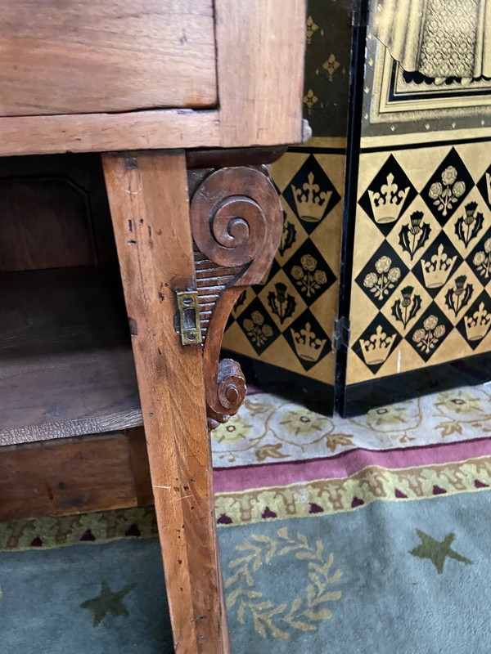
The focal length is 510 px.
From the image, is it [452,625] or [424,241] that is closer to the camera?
[452,625]

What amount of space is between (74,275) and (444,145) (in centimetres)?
80

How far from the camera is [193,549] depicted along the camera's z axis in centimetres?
56

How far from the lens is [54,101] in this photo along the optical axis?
0.36 m

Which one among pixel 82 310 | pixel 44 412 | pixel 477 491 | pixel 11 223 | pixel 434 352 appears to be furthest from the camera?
pixel 434 352

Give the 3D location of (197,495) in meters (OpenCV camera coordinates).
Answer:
(-0.05, 0.18, 0.53)

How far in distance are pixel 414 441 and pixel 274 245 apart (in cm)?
88

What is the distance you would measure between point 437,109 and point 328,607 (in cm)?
96

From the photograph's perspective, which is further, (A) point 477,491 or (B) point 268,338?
(B) point 268,338

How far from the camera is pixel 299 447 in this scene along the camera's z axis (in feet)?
3.83

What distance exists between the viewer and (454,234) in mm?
1173

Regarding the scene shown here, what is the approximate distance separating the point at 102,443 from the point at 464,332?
0.93 metres

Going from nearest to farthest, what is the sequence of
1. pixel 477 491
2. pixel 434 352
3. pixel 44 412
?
pixel 44 412 → pixel 477 491 → pixel 434 352

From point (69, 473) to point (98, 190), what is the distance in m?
0.51

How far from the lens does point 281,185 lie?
1132mm

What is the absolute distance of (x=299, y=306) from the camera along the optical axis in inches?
47.9

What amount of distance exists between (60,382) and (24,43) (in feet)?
1.05

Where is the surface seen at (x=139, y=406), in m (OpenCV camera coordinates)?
(-0.10, 0.08, 0.49)

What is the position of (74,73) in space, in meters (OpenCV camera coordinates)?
(-0.12, -0.18, 0.35)

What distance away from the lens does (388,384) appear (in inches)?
50.3

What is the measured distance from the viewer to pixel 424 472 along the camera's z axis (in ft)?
3.51

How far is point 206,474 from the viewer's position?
522 millimetres

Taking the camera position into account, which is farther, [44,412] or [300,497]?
[300,497]
